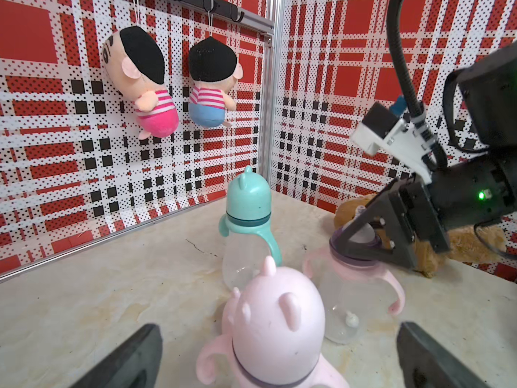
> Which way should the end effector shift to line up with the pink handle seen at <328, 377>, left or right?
Right.
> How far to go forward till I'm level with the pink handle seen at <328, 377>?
About 1.8 in.
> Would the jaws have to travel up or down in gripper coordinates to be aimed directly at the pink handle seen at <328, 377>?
Down.
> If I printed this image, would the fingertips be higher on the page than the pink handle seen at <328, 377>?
Yes.
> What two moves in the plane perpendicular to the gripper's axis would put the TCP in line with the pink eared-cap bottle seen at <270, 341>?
0.2 in to the left and 2.3 in down.
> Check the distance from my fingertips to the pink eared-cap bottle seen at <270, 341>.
About 2.8 in.
